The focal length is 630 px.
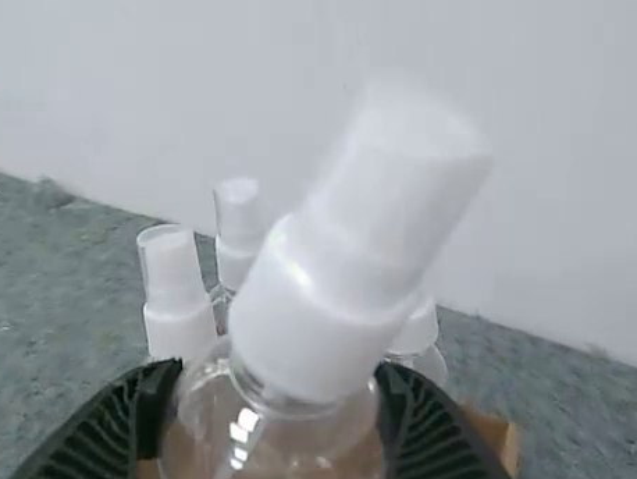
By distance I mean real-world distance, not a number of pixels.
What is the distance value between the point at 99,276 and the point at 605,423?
0.361m

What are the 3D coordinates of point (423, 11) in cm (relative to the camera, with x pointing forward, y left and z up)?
(40.0, -6.6, 14.3)

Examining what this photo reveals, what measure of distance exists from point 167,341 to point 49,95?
0.394 metres

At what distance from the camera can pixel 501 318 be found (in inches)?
19.48

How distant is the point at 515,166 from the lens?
435mm

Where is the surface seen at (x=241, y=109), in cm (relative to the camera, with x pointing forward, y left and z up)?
(48.7, 6.0, 10.1)

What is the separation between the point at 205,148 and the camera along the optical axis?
1.703 ft

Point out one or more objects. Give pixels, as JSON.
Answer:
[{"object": "bottle", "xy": [270, 469]}]

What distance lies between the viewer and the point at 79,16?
48.5cm

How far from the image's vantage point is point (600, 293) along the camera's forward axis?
0.455m

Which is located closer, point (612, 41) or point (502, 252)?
point (612, 41)

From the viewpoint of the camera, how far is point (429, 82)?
42.4 cm

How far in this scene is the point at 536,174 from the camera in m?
0.433

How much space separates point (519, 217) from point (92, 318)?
31.1cm

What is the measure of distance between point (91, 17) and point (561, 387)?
1.412 ft

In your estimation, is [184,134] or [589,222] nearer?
[589,222]

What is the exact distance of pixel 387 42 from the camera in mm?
420

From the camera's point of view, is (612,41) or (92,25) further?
(92,25)
